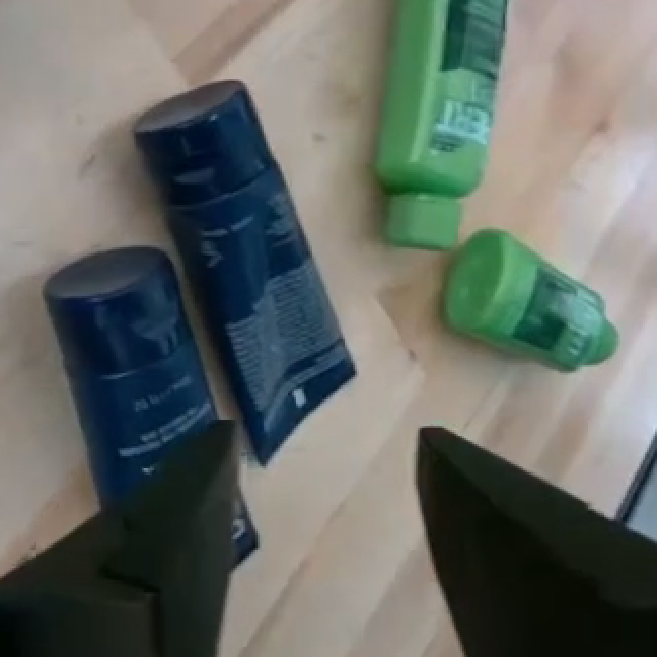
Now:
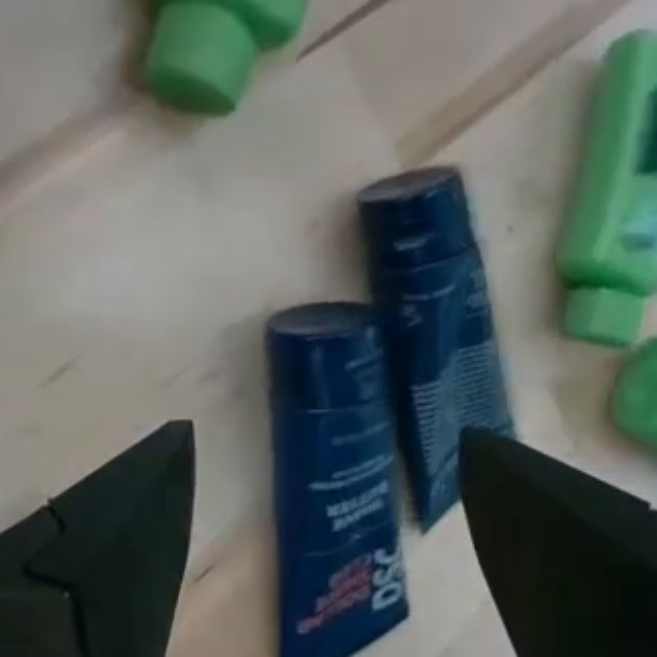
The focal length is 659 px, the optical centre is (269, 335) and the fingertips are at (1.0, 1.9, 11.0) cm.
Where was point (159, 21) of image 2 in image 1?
out of view
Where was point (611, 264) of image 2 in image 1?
[427, 167]
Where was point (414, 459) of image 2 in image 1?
[242, 395]
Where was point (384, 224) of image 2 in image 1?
[164, 157]
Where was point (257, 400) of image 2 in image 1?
[52, 366]
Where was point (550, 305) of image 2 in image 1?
[370, 213]
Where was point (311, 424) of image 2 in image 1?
[109, 391]
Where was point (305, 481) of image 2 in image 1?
[115, 449]
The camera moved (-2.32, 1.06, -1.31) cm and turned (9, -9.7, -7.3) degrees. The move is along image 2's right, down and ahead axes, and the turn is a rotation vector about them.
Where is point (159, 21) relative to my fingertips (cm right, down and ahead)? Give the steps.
In image 1: out of view, so can't triangulate
Estimated depth ≈ 14.3 cm
Right of the camera = (x - centre x) × depth / focal length = (159 - 269) × 14.3 / 659 = -2.4 cm
Down from the camera = (y - centre y) × depth / focal length = (21 - 335) × 14.3 / 659 = -6.8 cm
From the fingertips = (right, down, depth) - fingertips = (-2.4, -6.8, 14.3) - (1.0, 1.9, 11.0) = (-3.4, -8.7, 3.3) cm
Between the fingers? no
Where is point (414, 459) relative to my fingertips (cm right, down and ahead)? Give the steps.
In image 1: (242, 395)
Lens distortion: small
Without the rotation = (242, 395) rotated by (-9, 9.7, 7.3) degrees = (340, 506)
Parallax in x = 340 - 414 = -74 px
Pixels from centre = 340 - 269 = 71 px
Depth = (focal length × move right - pixels from centre × move ahead) / parallax = (659 × (-2.32) - 71 × (-1.31)) / (-74) = (-1528.88 - (-93.01)) / (-74) = -1435.87 / (-74) = 19.4 cm
Right of the camera = (x - centre x) × depth / focal length = (414 - 269) × 19.4 / 659 = 4.3 cm
Down from the camera = (y - centre y) × depth / focal length = (459 - 335) × 19.4 / 659 = 3.7 cm
From the fingertips = (right, down, depth) - fingertips = (4.3, 3.7, 19.4) - (1.0, 1.9, 11.0) = (3.3, 1.8, 8.4) cm
Between the fingers? no
